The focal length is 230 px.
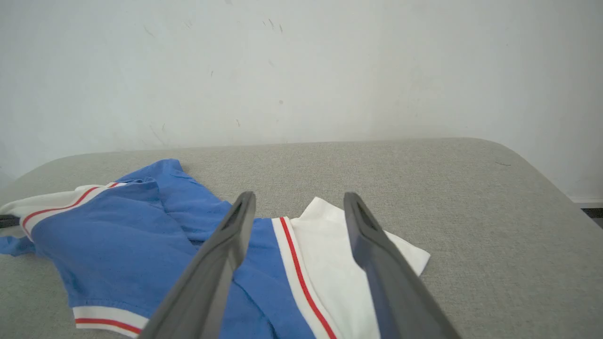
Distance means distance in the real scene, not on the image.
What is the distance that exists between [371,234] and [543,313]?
224 millimetres

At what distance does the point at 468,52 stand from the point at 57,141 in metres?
1.196

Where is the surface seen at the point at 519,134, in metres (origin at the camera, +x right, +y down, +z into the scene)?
(0.533, -0.084, 0.549)

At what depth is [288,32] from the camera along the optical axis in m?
0.477

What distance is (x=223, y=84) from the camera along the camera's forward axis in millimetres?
562

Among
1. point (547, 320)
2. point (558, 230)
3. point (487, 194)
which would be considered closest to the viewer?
point (547, 320)

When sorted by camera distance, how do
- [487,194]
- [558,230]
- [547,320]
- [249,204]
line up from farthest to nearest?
[487,194]
[558,230]
[547,320]
[249,204]

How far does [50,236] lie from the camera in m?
0.210

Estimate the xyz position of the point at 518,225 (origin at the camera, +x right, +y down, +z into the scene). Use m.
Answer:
(0.250, 0.065, 0.258)

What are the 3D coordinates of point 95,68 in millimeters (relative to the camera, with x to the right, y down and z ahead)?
(-524, -257, 575)

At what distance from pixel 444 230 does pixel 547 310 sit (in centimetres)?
10.3

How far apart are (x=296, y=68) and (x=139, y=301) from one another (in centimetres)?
48.6

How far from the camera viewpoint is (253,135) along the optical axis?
2.093 ft

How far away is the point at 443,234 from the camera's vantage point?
0.839 ft

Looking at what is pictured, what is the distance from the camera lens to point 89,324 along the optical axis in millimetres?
205

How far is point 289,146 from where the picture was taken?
463 mm

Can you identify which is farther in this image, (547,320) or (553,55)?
(553,55)

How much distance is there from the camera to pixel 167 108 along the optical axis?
24.44 inches

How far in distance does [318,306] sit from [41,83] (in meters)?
0.929

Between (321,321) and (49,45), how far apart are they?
866 mm

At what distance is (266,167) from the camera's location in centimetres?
39.5

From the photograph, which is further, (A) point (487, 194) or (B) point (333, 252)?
(A) point (487, 194)

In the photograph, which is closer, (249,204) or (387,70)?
(249,204)
